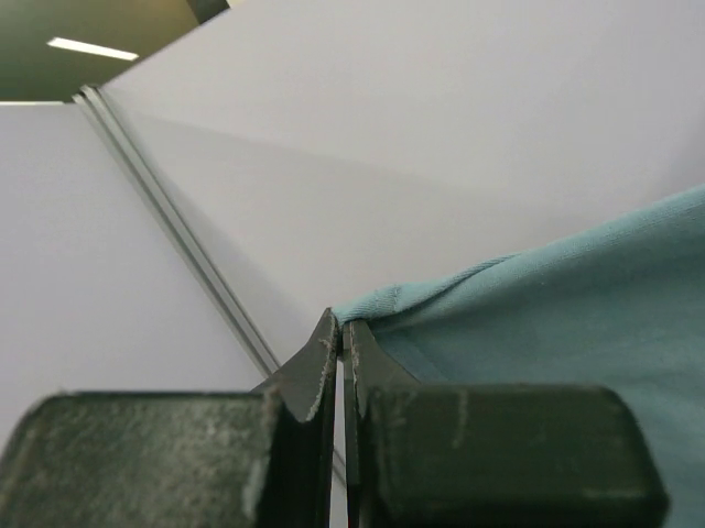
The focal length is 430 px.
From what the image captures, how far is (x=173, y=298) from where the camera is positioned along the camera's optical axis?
0.648m

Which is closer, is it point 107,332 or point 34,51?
point 107,332

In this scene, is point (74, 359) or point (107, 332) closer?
point (74, 359)

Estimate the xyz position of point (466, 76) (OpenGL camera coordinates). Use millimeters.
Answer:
(159, 268, -605)

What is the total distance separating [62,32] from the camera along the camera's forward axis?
2.051 m

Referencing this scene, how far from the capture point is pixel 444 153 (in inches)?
25.28

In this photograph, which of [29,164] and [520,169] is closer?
[29,164]

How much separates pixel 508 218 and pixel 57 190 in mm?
634

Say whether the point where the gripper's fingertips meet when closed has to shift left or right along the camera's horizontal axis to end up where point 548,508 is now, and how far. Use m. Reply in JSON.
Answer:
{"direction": "right", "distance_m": 0.016}

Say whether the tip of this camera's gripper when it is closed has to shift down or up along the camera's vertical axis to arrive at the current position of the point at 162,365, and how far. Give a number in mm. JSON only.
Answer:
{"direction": "down", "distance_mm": 117}

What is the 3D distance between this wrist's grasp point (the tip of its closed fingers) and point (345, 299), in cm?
58.3

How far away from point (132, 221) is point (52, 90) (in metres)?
2.126

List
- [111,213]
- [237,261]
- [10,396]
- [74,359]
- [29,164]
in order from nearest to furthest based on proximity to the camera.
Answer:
1. [10,396]
2. [74,359]
3. [29,164]
4. [111,213]
5. [237,261]

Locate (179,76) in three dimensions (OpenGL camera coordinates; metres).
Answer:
(-0.258, 0.281, -0.633)

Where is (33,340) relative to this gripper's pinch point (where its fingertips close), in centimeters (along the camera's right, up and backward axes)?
(-34.5, -6.2, -31.6)

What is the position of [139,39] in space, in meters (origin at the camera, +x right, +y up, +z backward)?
(-1.060, 1.127, -2.116)

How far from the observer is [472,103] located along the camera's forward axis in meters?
0.617

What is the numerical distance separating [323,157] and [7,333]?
17.58 inches

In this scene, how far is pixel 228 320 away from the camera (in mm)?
719

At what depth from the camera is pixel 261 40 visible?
60.9cm

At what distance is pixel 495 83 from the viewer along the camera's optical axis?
60.6 centimetres

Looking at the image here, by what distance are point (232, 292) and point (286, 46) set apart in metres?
0.395

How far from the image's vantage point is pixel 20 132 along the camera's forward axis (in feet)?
1.773

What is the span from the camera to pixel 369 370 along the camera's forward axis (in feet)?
0.307

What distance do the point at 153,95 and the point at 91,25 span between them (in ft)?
6.317

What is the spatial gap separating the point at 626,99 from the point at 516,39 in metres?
0.178

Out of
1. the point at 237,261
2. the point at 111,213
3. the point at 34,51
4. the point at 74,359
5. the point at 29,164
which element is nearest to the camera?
the point at 74,359
